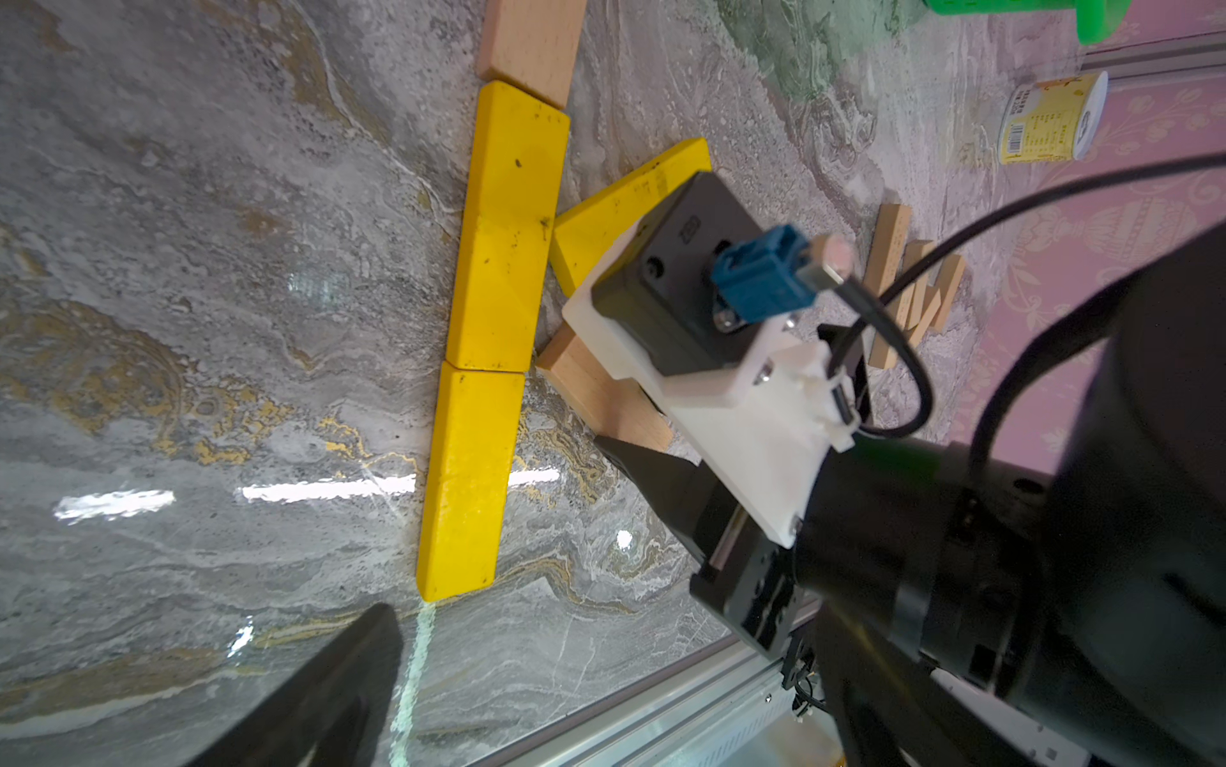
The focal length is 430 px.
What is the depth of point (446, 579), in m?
0.175
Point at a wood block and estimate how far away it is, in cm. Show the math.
Pixel: (531, 47)
Edge pixels: (482, 38), (576, 55)
Size in pixels = sqrt((576 - 482)^2 + (55 - 38)^2) = 96 px
True size: about 3.2 cm
Depth = focal length * true size / size in pixels = 430 * 3.2 / 96 = 14.3 cm
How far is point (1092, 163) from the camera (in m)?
0.612
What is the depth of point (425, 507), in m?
0.169
